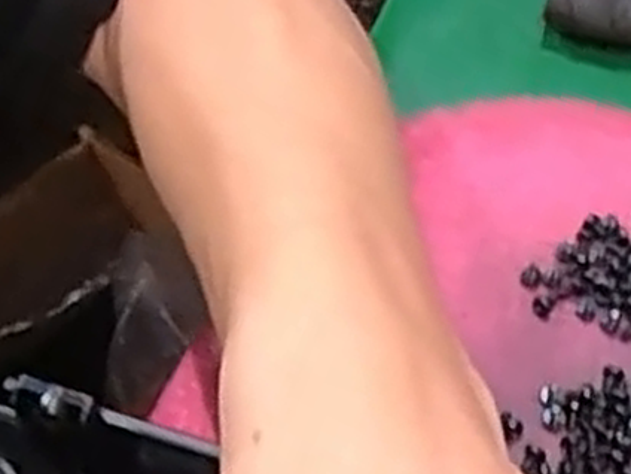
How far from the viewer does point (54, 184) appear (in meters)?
1.051

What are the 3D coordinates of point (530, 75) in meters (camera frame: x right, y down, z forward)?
(0.063, -0.048, 0.352)

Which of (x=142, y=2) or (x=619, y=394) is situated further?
(x=142, y=2)

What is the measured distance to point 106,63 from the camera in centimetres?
34.3

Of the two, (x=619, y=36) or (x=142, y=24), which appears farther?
(x=619, y=36)

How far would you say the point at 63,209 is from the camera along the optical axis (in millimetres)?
1058

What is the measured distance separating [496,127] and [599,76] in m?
0.043

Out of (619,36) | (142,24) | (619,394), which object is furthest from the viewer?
(619,36)

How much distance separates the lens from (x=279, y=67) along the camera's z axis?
10.48 inches

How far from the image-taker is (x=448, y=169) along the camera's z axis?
0.315 meters

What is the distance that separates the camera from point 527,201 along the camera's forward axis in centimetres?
30.7

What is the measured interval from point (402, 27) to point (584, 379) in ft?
0.449

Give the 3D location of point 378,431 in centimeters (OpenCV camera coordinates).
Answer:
(1.0, 2.9, 18.2)

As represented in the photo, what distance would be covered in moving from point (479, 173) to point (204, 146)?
8.6 centimetres

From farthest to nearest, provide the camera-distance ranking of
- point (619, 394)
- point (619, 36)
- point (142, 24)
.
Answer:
point (619, 36) > point (142, 24) > point (619, 394)

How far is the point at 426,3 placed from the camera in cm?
36.8

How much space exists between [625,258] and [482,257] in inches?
1.39

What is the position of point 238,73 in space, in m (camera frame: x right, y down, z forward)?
(-0.017, -0.036, 0.266)

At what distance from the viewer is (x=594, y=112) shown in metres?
0.328

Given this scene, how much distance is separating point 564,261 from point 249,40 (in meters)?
0.094

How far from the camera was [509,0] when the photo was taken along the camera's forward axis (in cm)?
35.7

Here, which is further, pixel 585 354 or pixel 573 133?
pixel 573 133
